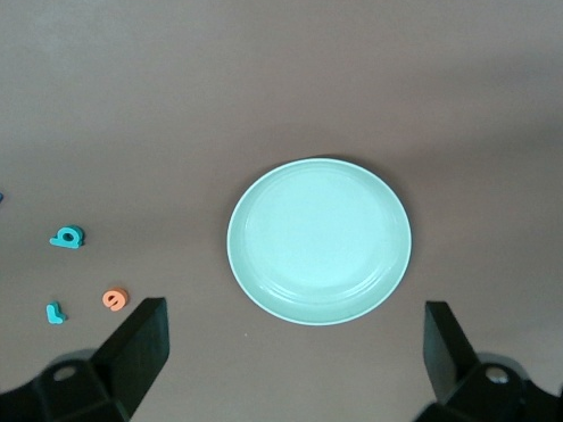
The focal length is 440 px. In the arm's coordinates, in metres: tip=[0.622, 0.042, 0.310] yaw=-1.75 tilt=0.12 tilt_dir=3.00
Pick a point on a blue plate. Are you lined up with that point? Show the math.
Blue plate: pixel (320, 242)
Going straight down, the gripper lands at: (314, 136)
Gap right in the picture ≈ 0.004 m
Gap up in the picture ≈ -0.123 m
Picture right, in the arm's axes = (cos(yaw), sin(yaw)) = (cos(-1.75), sin(-1.75)) = (-0.178, -0.984)
Picture up, in the arm's axes = (-sin(yaw), cos(yaw)) = (0.984, -0.178)
Move = gap right · picture right + gap up · picture up = 0.004 · (-0.178, -0.984) + (-0.123) · (0.984, -0.178) = (-0.122, 0.018) m
Target = tip + move = (0.622, 0.042) + (-0.122, 0.018) = (0.500, 0.060) m
Length of the move = √((-0.122)² + 0.018²) = 0.123 m
Lined up (within 0.02 m)? 0.123 ≥ 0.02, so no
